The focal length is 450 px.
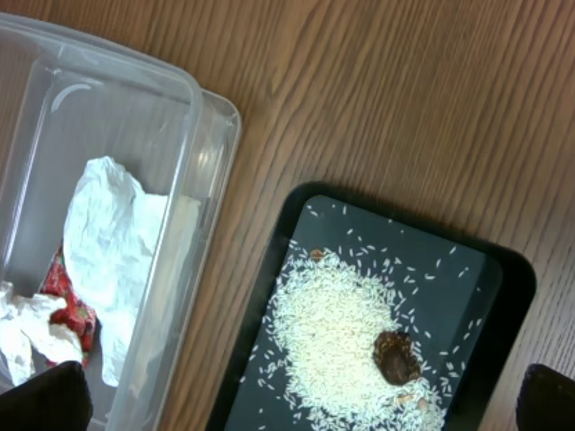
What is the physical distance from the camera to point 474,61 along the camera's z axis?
1.117 feet

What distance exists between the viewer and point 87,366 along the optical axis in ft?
1.281

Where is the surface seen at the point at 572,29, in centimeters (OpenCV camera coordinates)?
(21.4, -13.9, 32.9)

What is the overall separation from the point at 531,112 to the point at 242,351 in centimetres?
29.9

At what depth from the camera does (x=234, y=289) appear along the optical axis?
0.379 m

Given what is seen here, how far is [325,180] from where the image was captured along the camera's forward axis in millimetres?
362

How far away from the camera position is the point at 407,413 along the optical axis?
0.358 meters

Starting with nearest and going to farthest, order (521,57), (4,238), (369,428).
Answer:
(521,57) < (369,428) < (4,238)

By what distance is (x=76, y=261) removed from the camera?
34.8 cm

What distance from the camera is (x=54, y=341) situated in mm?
359

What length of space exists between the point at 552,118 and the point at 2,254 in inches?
18.61

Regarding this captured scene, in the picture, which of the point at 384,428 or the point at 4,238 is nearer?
the point at 384,428

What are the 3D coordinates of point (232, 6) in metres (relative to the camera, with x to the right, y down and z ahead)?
(-0.044, -0.170, 0.367)

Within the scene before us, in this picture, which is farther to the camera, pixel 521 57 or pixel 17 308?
pixel 17 308

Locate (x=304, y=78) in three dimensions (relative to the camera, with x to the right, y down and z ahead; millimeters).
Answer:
(14, -110, 361)

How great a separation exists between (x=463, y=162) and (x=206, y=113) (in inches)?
7.79

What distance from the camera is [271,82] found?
365mm

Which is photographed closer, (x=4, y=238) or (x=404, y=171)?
(x=404, y=171)

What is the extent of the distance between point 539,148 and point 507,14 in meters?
0.105

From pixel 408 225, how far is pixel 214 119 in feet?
0.562

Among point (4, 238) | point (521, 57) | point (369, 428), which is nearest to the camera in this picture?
point (521, 57)

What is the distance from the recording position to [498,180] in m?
0.342

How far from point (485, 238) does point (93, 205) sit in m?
0.305
